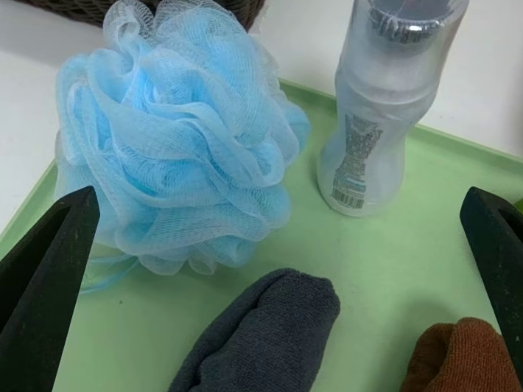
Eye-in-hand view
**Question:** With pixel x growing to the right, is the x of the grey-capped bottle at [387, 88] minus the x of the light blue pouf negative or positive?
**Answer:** positive

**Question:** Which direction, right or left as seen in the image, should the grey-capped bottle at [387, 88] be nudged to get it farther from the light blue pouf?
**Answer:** right

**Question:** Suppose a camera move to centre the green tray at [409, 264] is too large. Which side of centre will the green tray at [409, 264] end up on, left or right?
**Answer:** left

